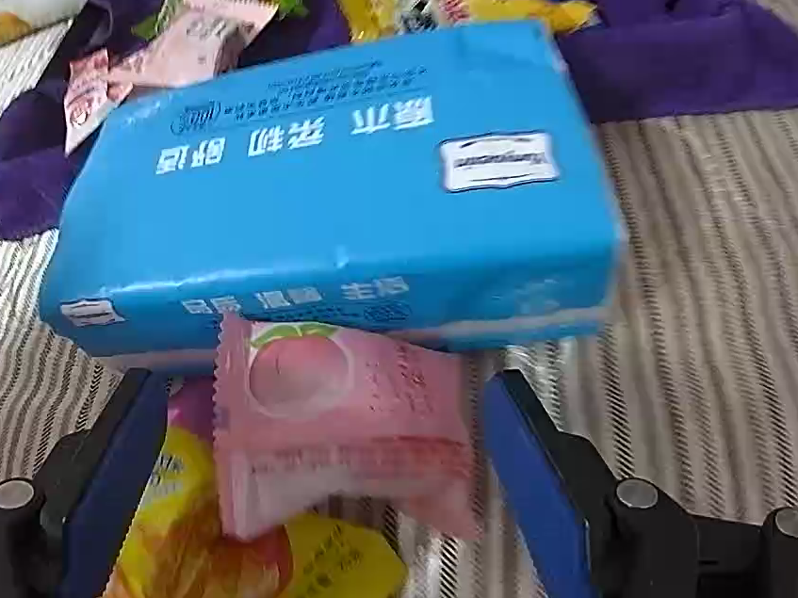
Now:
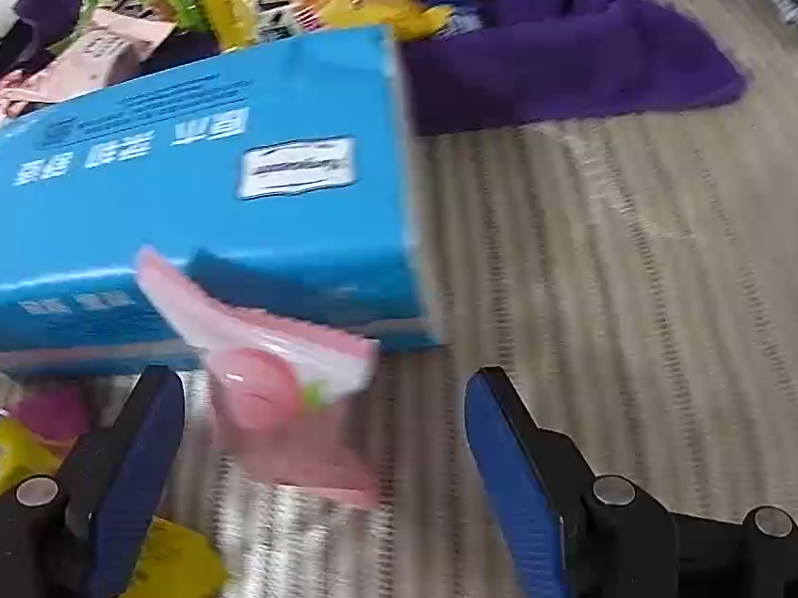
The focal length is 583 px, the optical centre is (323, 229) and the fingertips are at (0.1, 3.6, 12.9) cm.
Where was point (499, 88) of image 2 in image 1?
[628, 83]
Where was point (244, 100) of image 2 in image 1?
[422, 89]
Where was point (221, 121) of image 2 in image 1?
[404, 110]
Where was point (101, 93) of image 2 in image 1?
[233, 77]
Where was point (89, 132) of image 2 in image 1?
[241, 117]
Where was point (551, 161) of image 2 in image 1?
[675, 155]
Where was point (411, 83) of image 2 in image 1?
[573, 77]
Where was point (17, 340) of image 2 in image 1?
[158, 340]
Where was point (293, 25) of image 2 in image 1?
[437, 14]
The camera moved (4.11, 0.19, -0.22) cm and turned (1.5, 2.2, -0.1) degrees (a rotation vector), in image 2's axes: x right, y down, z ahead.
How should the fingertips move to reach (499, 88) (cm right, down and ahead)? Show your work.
Same point in image 1: (628, 83)
Lens distortion: too large to triangulate
Estimated depth ≈ 18.9 cm
Right of the camera ≈ 6.0 cm
Down from the camera ≈ -4.9 cm
Offset = (right, down, depth) - fingertips = (6.0, -4.9, 18.9) - (0.1, 3.6, 12.9) = (5.9, -8.5, 6.0) cm
Between the fingers? no
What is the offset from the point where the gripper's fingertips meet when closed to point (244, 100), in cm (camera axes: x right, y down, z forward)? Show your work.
Same point in image 1: (422, 89)
Lens distortion: small
Corrected for the turn = (422, 89) rotated by (-1.5, -2.2, 0.1) degrees = (399, 106)
Disparity in x = 399 - 244 = 155 px
Pixels from centre = 399 - 323 = 76 px
Depth = (focal length · move right - pixels from centre · move ahead) / disparity = (583 · 4.11 - 76 · (-0.22)) / 155 = (2396.13 - (-16.72)) / 155 = 2412.85 / 155 = 15.6 cm
Right of the camera ≈ -2.2 cm
Down from the camera ≈ -3.6 cm
Offset = (right, down, depth) - fingertips = (-2.2, -3.6, 15.6) - (0.1, 3.6, 12.9) = (-2.3, -7.2, 2.7) cm
Between the fingers? no
